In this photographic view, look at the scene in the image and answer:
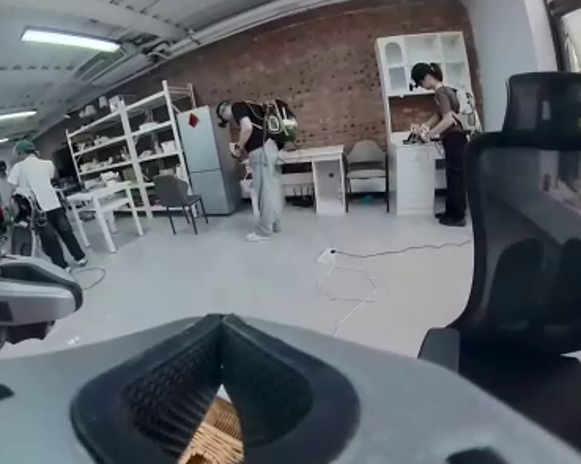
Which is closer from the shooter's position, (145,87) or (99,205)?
(99,205)

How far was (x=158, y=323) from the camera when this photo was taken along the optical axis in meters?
1.425

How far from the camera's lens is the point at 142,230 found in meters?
2.934

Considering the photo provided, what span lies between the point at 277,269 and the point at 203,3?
323.2 centimetres

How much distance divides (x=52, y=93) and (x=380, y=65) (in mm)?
5458

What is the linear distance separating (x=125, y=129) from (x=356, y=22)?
11.609 feet

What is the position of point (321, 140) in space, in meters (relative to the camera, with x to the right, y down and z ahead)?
(0.442, -1.164, 3.004)

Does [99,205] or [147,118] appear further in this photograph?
[147,118]

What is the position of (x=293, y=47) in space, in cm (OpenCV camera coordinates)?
(16.7, -228.7, 252.2)

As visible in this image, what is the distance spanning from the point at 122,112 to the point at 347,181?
11.035ft

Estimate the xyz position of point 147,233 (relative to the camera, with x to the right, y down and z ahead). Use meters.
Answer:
(-1.938, 0.064, 2.854)

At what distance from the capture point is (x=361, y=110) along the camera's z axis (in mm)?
2750

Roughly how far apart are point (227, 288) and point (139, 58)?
11.737ft

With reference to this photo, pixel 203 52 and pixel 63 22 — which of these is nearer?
pixel 63 22

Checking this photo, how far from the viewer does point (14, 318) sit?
96 mm

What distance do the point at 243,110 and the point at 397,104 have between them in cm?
189.1

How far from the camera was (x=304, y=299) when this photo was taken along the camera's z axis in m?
1.616

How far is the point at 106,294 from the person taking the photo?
165.9 centimetres

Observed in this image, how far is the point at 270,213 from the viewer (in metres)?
2.347

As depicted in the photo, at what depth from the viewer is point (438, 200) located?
2.802m

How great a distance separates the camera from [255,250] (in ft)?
7.407
